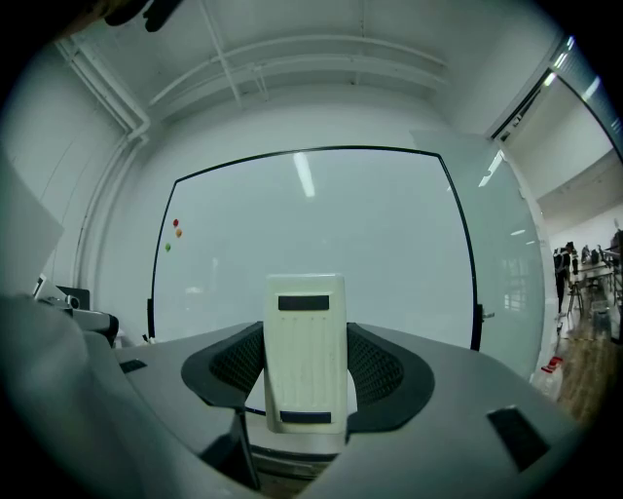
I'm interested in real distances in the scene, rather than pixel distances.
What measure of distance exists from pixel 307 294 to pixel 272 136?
1.277 metres

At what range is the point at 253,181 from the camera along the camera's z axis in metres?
0.461

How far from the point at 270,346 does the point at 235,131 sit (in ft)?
5.275

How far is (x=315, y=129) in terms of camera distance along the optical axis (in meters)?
0.953

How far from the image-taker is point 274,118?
1.021 metres

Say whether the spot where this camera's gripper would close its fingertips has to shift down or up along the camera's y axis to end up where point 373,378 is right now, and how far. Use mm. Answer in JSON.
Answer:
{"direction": "down", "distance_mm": 17}

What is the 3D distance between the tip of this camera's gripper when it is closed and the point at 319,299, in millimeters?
25

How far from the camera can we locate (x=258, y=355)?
0.088 metres

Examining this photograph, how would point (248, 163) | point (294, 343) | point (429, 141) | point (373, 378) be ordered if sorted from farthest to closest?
point (429, 141), point (248, 163), point (294, 343), point (373, 378)

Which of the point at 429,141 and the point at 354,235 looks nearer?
the point at 354,235

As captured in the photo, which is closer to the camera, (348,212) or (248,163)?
(348,212)

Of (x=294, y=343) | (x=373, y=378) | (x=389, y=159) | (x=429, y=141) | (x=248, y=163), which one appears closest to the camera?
(x=373, y=378)

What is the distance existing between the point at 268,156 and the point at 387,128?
1126mm

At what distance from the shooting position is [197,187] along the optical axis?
1.636ft

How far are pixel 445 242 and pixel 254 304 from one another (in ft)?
1.889

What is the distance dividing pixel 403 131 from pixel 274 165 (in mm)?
1230

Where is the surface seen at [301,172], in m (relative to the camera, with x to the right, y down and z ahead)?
(-0.030, -0.252, 0.445)

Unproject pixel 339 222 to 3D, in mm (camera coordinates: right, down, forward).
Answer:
(79, -74, 394)

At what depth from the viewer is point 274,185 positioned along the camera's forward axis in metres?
0.445

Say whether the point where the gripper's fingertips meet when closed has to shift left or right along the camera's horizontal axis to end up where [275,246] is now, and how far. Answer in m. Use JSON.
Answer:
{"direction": "left", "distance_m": 0.088}

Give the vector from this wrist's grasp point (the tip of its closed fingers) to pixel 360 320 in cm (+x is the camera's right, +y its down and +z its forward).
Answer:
(13.1, 12.0, 22.6)

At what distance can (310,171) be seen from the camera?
443 millimetres

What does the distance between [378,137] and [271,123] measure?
88.3 cm

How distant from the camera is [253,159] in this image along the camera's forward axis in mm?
487

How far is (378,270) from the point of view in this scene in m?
0.355

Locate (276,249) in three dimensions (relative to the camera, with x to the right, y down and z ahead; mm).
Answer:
(-92, -2, 399)

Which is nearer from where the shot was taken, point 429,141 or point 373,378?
point 373,378
